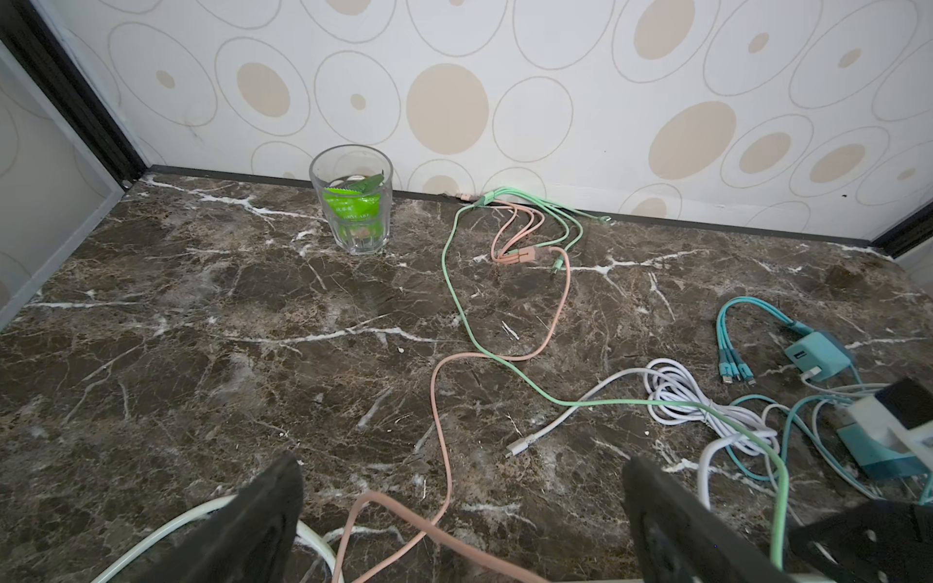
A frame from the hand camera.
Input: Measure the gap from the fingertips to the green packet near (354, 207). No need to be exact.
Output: 0.30 m from the fingertips.
